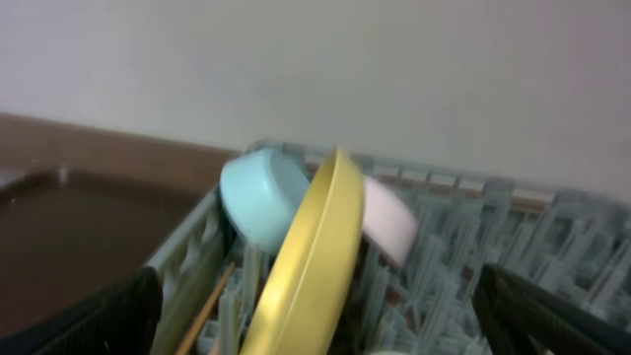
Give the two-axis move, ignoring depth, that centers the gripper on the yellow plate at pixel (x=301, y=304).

0.4 centimetres to the left, 1.7 centimetres down

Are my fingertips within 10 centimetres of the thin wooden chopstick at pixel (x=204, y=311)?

no

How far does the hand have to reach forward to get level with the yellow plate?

around 1.2 centimetres

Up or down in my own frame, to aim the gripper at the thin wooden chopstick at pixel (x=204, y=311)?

down

